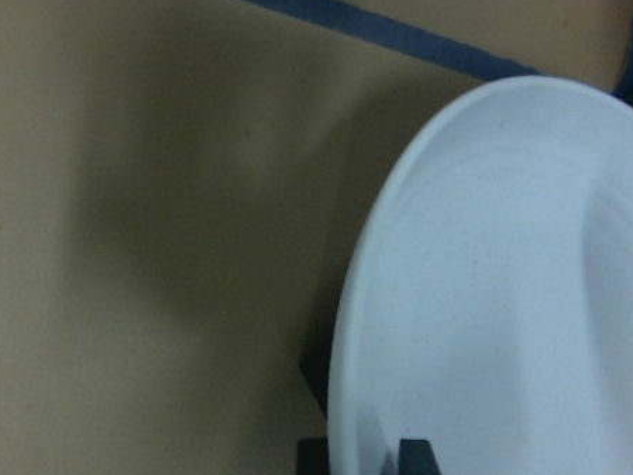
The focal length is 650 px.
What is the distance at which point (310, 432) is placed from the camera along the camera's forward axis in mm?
236

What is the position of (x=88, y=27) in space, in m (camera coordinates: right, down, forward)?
(-0.071, -0.065, 0.204)

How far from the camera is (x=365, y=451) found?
0.500 ft

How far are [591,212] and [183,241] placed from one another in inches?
5.19

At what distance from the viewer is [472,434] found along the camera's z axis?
7.24 inches

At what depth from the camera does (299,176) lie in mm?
223

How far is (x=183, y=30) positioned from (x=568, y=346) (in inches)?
6.23

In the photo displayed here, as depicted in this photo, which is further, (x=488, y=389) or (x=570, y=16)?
(x=570, y=16)

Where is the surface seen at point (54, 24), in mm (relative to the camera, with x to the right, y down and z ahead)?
(-81, -66, 202)

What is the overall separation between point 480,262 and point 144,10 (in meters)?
0.130

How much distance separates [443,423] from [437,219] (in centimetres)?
5.6

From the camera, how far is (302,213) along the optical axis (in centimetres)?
22.5

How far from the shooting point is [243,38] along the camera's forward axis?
0.214 m

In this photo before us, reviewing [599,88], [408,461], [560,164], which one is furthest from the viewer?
[599,88]

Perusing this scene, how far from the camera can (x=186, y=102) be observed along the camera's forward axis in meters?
0.213

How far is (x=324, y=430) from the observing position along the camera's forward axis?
9.35 inches

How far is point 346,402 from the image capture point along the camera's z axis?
13.7 centimetres

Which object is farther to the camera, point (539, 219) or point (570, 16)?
point (570, 16)

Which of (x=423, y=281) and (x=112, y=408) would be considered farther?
(x=112, y=408)

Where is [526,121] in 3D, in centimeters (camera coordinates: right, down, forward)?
(5.9, -3.2, 18.4)

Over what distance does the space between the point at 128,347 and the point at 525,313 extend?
0.129 meters

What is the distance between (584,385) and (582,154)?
73 mm

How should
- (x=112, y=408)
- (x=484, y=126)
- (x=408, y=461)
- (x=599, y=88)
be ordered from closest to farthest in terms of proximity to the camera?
(x=408, y=461), (x=484, y=126), (x=112, y=408), (x=599, y=88)
